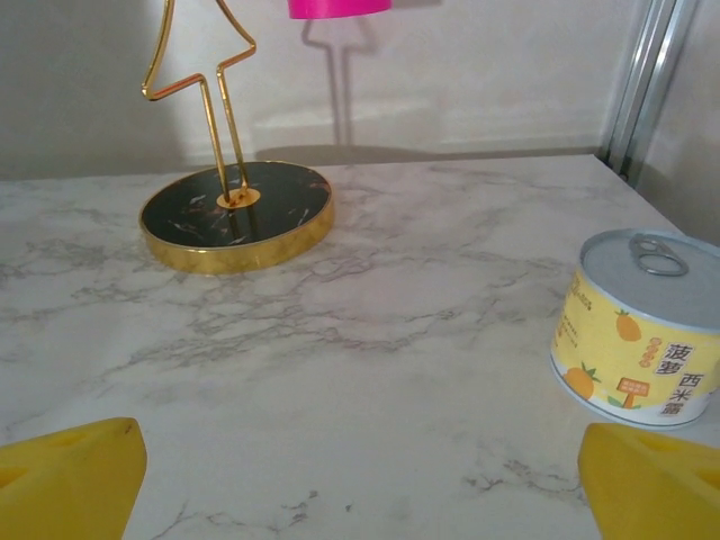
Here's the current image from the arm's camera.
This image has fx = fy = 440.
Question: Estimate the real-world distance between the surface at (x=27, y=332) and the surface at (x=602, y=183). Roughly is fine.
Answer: The surface at (x=27, y=332) and the surface at (x=602, y=183) are 46 centimeters apart.

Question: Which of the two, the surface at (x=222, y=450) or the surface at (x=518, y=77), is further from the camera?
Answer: Of the two, the surface at (x=222, y=450) and the surface at (x=518, y=77), the farther is the surface at (x=518, y=77).

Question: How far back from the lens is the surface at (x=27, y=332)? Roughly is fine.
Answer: The scene depth at the surface at (x=27, y=332) is 27 centimeters.

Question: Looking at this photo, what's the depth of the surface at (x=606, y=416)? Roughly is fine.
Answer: The depth of the surface at (x=606, y=416) is 21 centimeters.

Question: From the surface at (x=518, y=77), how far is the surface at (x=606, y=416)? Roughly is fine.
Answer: In the real scene, the surface at (x=518, y=77) and the surface at (x=606, y=416) are separated by 36 centimeters, point to point.

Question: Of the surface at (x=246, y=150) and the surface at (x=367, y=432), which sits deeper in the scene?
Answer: Of the surface at (x=246, y=150) and the surface at (x=367, y=432), the more remote from the camera is the surface at (x=246, y=150).

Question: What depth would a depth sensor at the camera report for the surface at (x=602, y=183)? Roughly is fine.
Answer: The distance between the lens and the surface at (x=602, y=183) is 40 centimeters.

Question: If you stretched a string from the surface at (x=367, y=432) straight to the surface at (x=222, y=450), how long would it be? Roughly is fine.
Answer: Between the surface at (x=367, y=432) and the surface at (x=222, y=450), the distance is 7 centimeters.

